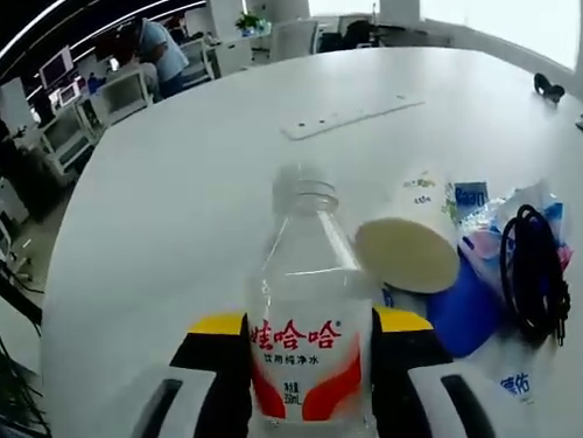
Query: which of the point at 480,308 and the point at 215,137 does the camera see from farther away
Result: The point at 215,137
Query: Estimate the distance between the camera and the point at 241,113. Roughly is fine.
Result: 450 mm
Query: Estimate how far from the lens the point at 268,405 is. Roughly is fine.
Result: 74 mm
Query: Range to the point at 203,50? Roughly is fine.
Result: 2150 mm
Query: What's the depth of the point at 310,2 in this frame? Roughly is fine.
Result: 2937 mm
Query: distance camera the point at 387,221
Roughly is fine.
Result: 129 mm
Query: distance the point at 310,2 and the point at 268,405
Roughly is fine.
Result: 4651 mm
